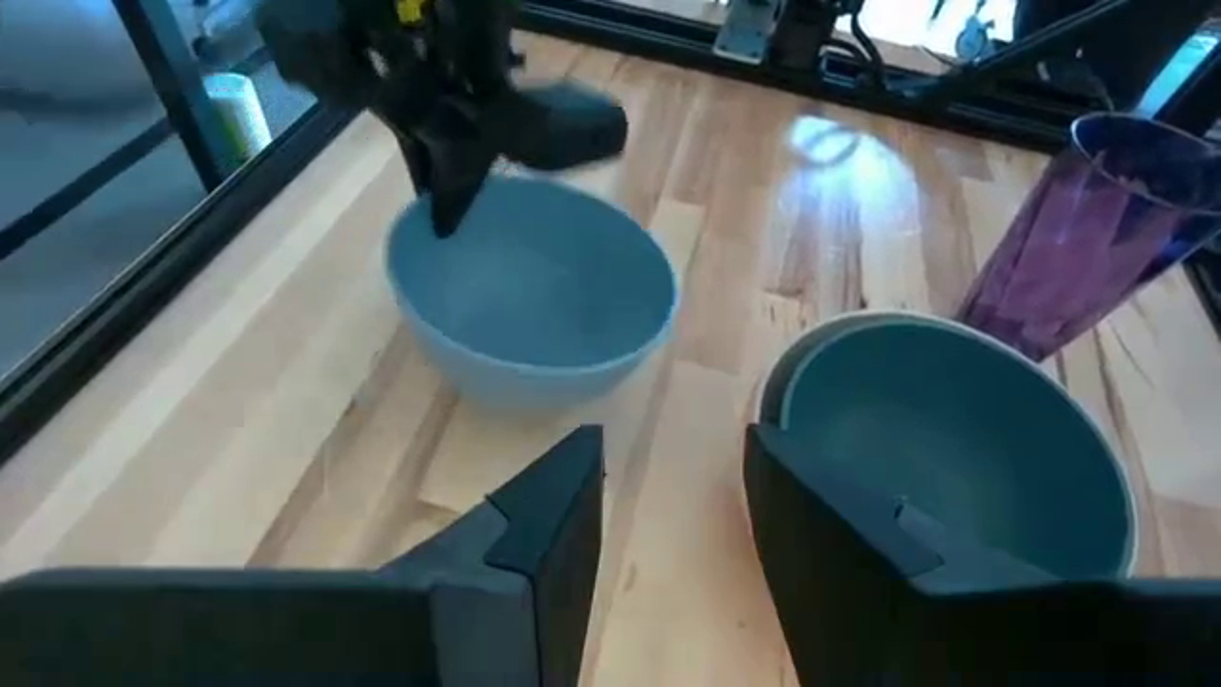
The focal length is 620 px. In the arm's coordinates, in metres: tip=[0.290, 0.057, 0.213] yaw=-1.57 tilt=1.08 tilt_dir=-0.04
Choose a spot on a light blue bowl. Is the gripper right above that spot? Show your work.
Light blue bowl: at (537, 294)
Going straight down, the gripper lands: below the image
Error right in the image ≈ -0.044 m
Error up in the image ≈ 0.204 m
Image right, in the arm's axes = (cos(yaw), sin(yaw)) = (cos(-1.57), sin(-1.57)) = (0.001, -1.000)
Image up, in the arm's axes = (-sin(yaw), cos(yaw)) = (1.000, 0.001)
Move = error right × image right + error up × image up = -0.044 × (0.001, -1.000) + 0.204 × (1.000, 0.001) = (0.204, 0.044) m
Target = tip + move = (0.290, 0.057) + (0.204, 0.044) = (0.494, 0.101) m
Distance to move = √(0.204² + 0.044²) = 0.209 m
Lined up (within 0.02 m)? 0.209 ≥ 0.02, so no
